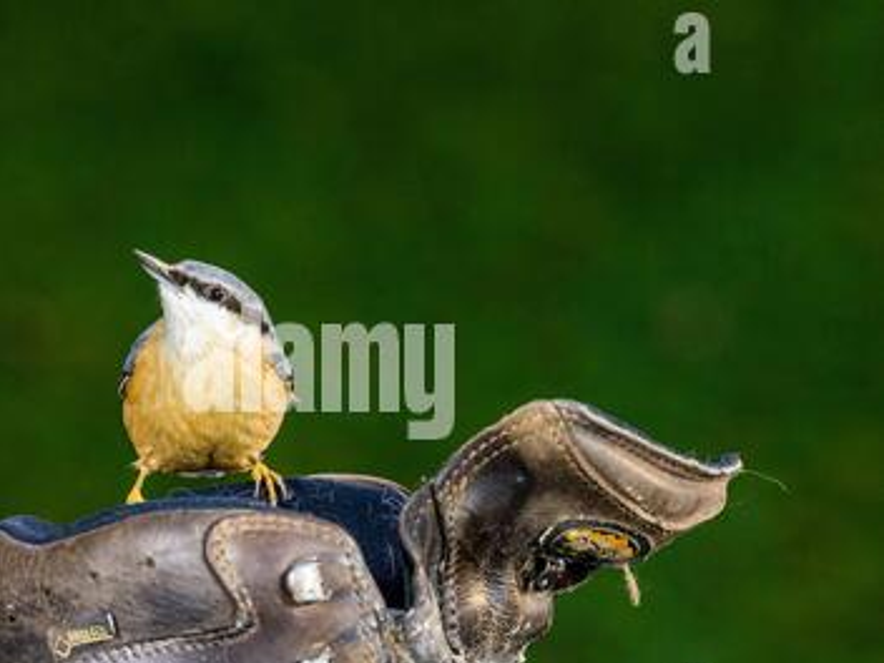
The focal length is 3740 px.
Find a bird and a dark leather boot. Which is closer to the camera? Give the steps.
Bird: pixel (204, 380), depth ≈ 146.7 cm
Dark leather boot: pixel (325, 606), depth ≈ 117.9 cm
Compare the depths: 117.9 < 146.7
Closer to the camera: dark leather boot
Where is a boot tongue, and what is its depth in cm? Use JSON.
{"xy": [548, 516], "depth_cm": 121.0}
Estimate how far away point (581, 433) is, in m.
1.189
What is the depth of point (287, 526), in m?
1.181
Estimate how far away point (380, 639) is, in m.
1.185
